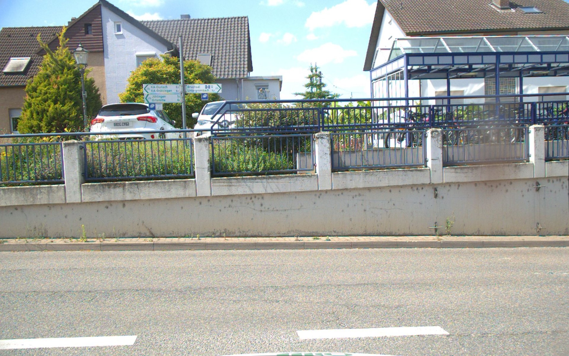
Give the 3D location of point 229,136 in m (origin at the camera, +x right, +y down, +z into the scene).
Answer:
(-1.36, -0.85, 11.00)

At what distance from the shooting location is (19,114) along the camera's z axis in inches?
1156

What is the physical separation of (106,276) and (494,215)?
845cm

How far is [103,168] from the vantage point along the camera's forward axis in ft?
32.5

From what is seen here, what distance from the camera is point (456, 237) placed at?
1065 cm

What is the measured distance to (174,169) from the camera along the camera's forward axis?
9967 millimetres

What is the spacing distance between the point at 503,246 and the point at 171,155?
751 centimetres

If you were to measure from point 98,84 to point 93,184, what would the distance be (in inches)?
860

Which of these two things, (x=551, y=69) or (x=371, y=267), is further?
(x=551, y=69)

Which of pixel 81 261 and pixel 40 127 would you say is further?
pixel 40 127

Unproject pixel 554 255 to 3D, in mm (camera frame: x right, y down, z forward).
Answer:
(5255, 1528, 9499)

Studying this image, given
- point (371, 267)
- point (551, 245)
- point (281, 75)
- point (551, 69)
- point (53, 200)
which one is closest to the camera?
point (371, 267)

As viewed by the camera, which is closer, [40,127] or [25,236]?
[25,236]

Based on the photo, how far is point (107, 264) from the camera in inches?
313

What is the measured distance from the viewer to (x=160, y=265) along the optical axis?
782 cm

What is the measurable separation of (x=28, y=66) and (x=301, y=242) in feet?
89.4

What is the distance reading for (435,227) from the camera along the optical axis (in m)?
10.7

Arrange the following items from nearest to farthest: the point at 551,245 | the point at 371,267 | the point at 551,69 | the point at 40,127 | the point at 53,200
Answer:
the point at 371,267 < the point at 53,200 < the point at 551,245 < the point at 551,69 < the point at 40,127

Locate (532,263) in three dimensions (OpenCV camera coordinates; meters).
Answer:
(4.40, 1.52, 8.65)

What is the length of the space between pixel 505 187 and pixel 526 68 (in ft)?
25.5

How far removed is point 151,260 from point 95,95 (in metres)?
21.1

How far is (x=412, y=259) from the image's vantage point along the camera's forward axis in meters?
8.83

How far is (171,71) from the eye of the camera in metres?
23.8
